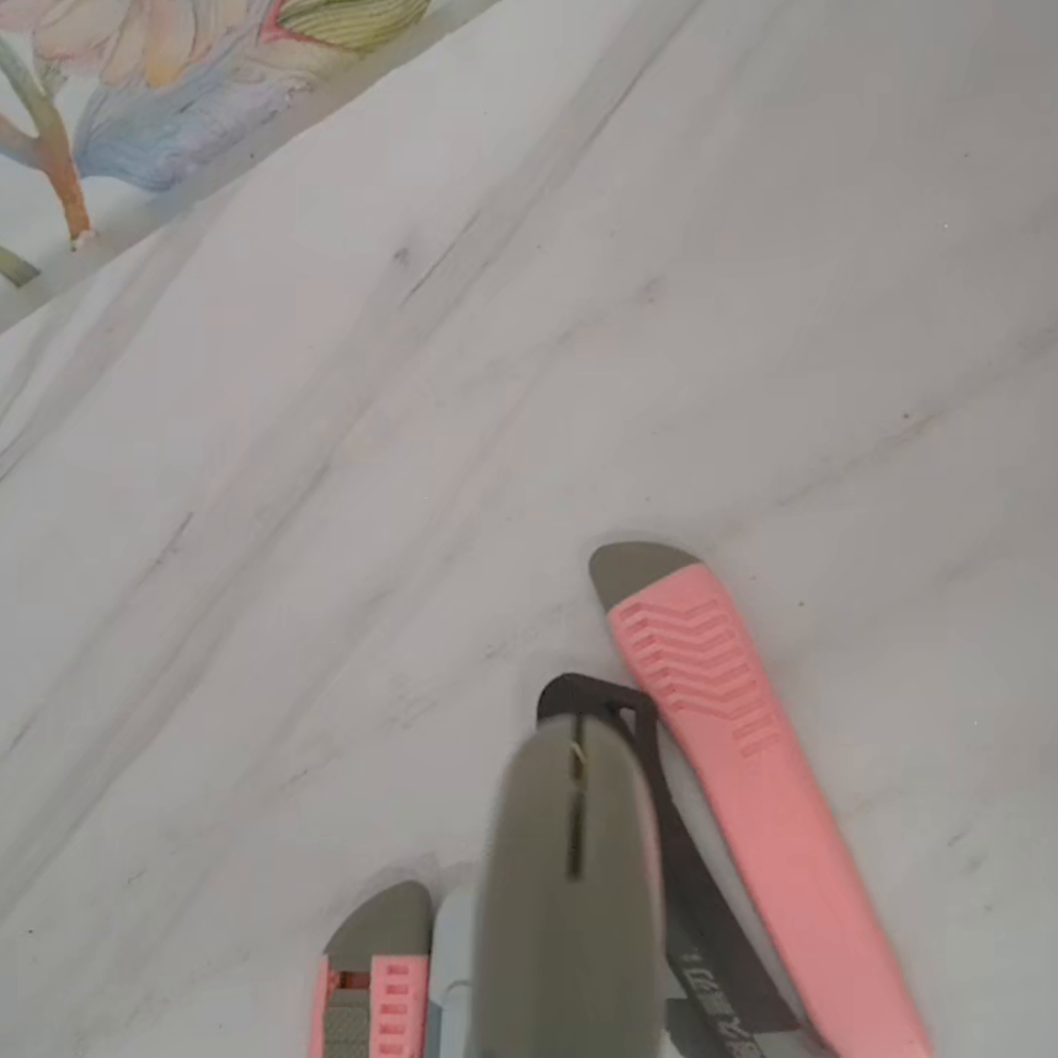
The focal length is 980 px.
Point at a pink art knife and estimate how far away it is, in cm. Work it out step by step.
Position in the image: (686, 645)
Endpoints: (724, 835), (819, 787)
Size in the image = sqrt((819 - 724)^2 + (835 - 787)^2) = 106 px
True size ≈ 2.8 cm
Depth = focal length * true size / size in the image = 980 * 2.8 / 106 = 25.9 cm
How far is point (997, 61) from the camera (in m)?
0.310
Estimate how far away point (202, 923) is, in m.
0.315
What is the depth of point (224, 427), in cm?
36.4
